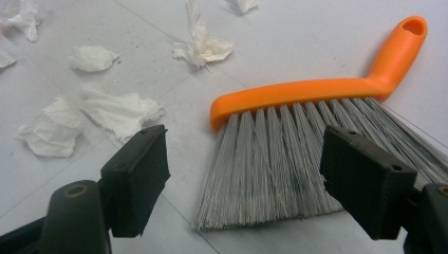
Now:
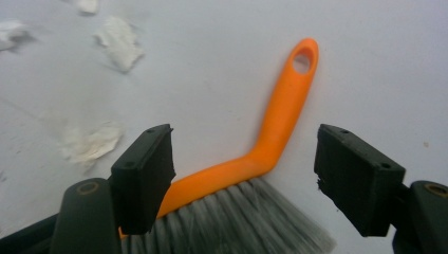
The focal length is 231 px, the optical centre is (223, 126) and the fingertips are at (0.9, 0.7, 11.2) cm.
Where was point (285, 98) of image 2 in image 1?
[399, 47]
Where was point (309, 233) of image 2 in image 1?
[438, 157]
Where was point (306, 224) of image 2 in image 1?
[432, 149]
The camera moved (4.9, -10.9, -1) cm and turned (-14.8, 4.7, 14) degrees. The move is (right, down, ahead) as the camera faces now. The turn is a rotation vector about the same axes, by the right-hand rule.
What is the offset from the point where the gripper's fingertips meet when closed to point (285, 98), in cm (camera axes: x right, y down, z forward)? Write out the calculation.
In image 1: (399, 47)
Lens distortion: small
With the camera's turn undone = (399, 47) rotated by (14.8, -4.7, -14) degrees = (362, -65)
Disparity in y = -65 - 98 = -163 px
Pixels from centre = -65 - 126 = -191 px
Depth = (focal length · move down - pixels from centre · move ahead) / disparity = (231 · (-10.9) - (-191) · (-1)) / (-163) = (-2517.9 - 191) / (-163) = -2708.9 / (-163) = 16.6 cm
Right of the camera = (x - centre x) · depth / focal length = (285 - 223) · 16.6 / 231 = 4.5 cm
Down from the camera = (y - centre y) · depth / focal length = (98 - 126) · 16.6 / 231 = -2.0 cm
From the fingertips = (right, down, depth) - fingertips = (4.5, -2.0, 16.6) - (0.9, 0.7, 11.2) = (3.6, -2.7, 5.4) cm
Between the fingers? no
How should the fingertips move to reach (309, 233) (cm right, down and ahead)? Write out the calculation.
In image 1: (438, 157)
Lens distortion: small
With the camera's turn undone = (438, 157) rotated by (14.8, -4.7, -14) degrees = (404, 49)
Disparity in y = 49 - 233 = -184 px
Pixels from centre = 49 - 126 = -77 px
Depth = (focal length · move down - pixels from centre · move ahead) / disparity = (231 · (-10.9) - (-77) · (-1)) / (-184) = (-2517.9 - 77) / (-184) = -2594.9 / (-184) = 14.1 cm
Right of the camera = (x - centre x) · depth / focal length = (309 - 223) · 14.1 / 231 = 5.2 cm
Down from the camera = (y - centre y) · depth / focal length = (233 - 126) · 14.1 / 231 = 6.5 cm
From the fingertips = (right, down, depth) - fingertips = (5.2, 6.5, 14.1) - (0.9, 0.7, 11.2) = (4.3, 5.8, 2.9) cm
Between the fingers? no
